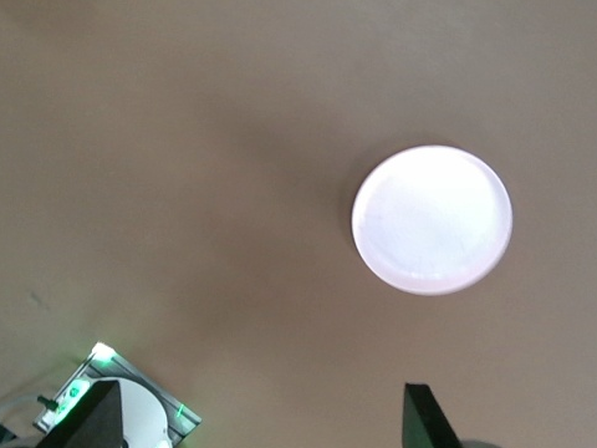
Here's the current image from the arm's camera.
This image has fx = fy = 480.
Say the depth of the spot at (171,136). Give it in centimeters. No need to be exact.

60 centimeters

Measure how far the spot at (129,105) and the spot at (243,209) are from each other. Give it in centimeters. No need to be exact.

19 centimeters

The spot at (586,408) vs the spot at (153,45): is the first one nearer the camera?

No

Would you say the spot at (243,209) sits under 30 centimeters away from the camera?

No

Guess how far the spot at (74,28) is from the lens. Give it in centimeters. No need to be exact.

57 centimeters

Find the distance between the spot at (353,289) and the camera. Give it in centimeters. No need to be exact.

63 centimeters

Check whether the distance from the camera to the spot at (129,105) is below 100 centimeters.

Yes

